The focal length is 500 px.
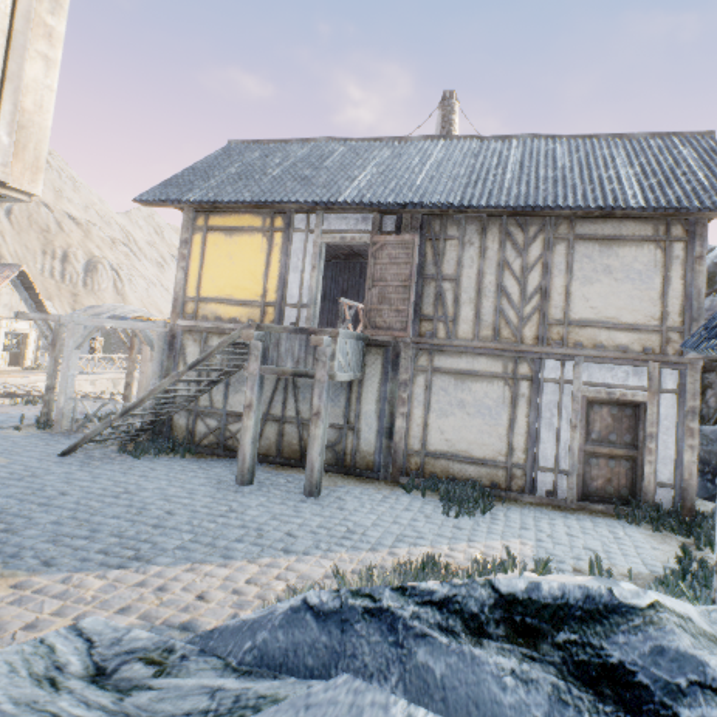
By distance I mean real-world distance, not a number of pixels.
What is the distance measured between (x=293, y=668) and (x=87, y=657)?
0.83 m

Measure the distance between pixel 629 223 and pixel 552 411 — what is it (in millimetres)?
4069

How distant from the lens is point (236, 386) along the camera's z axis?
11988 millimetres

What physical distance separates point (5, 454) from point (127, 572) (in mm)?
6787

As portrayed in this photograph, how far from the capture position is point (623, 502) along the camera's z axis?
9.37m

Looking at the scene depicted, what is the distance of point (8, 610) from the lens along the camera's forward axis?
514 cm

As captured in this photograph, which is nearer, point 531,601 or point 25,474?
point 531,601

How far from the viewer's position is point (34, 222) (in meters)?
80.2

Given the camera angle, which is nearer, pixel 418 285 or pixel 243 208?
pixel 418 285

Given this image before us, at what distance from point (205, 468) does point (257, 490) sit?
1908 millimetres

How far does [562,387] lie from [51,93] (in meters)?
9.13

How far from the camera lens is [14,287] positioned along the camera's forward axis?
99.9 feet

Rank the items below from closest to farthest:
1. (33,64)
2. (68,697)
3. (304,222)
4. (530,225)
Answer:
(68,697) → (33,64) → (530,225) → (304,222)

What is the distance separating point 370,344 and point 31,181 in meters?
6.81

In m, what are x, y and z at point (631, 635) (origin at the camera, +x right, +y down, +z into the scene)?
(1.19, 1.19, 2.14)

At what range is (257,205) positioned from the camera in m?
11.4

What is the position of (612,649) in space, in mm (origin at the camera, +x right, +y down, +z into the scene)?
(1098, 1238, 2136)

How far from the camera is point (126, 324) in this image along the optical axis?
43.2 feet

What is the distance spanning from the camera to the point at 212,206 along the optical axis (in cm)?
1197

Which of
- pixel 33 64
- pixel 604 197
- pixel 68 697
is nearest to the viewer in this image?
pixel 68 697

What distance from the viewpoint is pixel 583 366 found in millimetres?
9535

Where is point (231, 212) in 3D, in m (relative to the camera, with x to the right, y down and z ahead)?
(-3.04, -3.60, 12.17)

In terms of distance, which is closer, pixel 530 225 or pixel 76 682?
pixel 76 682
